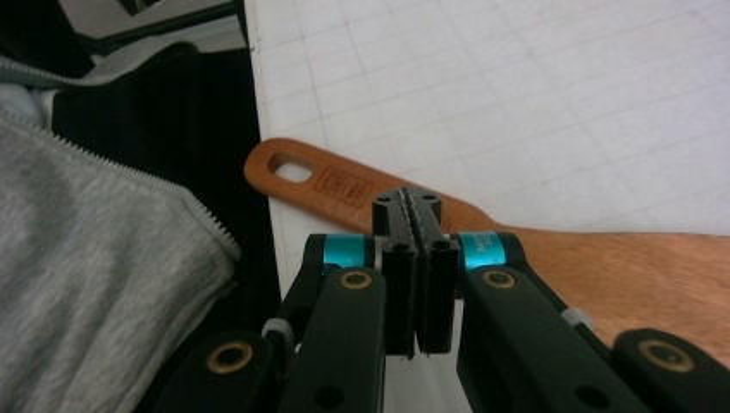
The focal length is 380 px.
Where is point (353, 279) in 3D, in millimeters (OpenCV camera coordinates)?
(-2, 14, 69)

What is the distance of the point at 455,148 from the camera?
142 millimetres

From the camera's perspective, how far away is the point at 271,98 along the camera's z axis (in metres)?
0.172

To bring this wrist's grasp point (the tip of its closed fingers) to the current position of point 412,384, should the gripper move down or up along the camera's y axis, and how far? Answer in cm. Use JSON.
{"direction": "down", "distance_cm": 4.4}

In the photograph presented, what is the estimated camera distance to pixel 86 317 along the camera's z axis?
0.164 metres

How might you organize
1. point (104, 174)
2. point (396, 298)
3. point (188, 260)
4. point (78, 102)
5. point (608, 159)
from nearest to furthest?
point (396, 298)
point (608, 159)
point (188, 260)
point (104, 174)
point (78, 102)

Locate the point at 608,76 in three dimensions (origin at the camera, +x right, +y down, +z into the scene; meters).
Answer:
(0.097, -0.052, 0.148)

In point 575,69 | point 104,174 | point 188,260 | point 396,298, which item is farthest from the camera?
point 104,174

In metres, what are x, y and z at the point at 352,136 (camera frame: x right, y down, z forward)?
(-0.005, -0.028, 0.153)

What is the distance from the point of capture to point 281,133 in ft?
0.526

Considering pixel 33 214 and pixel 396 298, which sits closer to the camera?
pixel 396 298

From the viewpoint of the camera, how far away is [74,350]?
0.157 m

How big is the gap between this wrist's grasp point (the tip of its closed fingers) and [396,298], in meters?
0.039

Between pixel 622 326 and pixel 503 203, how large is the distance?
0.049 m

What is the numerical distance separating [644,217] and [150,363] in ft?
0.642

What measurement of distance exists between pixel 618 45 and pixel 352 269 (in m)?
0.159

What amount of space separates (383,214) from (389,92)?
86 millimetres

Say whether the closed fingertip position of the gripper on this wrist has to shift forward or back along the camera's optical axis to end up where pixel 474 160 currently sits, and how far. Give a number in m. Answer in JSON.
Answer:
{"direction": "forward", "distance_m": 0.026}

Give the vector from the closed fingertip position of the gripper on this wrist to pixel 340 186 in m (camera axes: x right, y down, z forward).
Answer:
(-0.018, -0.014, 0.024)

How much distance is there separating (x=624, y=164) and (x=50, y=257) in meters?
0.255

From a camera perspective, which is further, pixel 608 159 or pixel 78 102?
pixel 78 102

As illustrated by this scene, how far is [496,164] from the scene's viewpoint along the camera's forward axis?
5.37 inches

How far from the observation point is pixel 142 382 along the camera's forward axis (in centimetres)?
15.4

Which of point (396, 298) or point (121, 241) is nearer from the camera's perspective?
point (396, 298)

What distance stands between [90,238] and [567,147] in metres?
0.227

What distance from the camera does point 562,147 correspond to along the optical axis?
13.6 cm

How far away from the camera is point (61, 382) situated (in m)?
0.152
